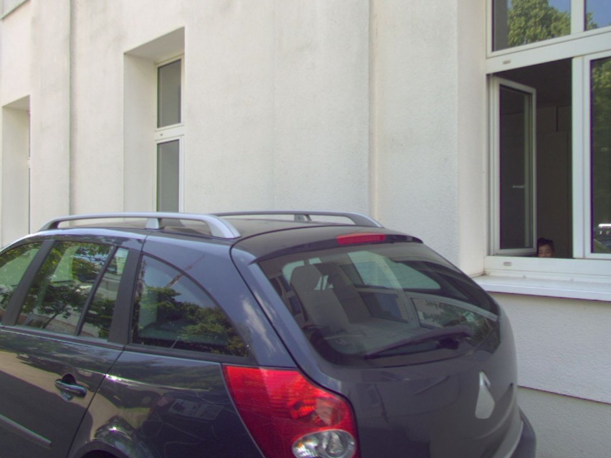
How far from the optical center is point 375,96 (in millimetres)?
3511

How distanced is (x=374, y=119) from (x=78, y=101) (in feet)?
14.9

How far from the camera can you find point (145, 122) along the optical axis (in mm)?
5957

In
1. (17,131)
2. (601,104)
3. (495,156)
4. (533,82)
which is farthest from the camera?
(17,131)

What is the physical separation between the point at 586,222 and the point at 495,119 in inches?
34.0

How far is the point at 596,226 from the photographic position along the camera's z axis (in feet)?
10.2

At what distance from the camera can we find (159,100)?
19.9 ft

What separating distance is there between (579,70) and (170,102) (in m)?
4.60

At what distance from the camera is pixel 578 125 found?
10.1 ft

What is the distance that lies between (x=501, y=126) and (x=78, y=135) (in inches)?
202

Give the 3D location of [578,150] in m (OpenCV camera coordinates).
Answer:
(1.58, -0.44, 3.07)

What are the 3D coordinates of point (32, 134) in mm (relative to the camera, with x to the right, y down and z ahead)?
(-4533, -1518, 8499)

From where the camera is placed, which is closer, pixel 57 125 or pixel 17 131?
pixel 57 125

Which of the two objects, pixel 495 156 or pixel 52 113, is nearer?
pixel 495 156

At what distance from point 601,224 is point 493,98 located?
1.02m

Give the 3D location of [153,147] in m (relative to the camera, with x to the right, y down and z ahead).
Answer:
(-1.79, -0.92, 6.03)

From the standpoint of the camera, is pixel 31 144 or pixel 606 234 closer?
pixel 606 234

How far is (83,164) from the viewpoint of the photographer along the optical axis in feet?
21.0

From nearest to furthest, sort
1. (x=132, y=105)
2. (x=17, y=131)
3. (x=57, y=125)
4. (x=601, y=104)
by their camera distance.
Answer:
(x=601, y=104)
(x=132, y=105)
(x=57, y=125)
(x=17, y=131)

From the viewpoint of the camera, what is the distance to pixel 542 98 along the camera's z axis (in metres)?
3.82

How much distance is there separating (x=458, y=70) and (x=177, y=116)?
400 centimetres

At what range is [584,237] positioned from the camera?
310 cm

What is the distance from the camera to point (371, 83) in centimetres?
353
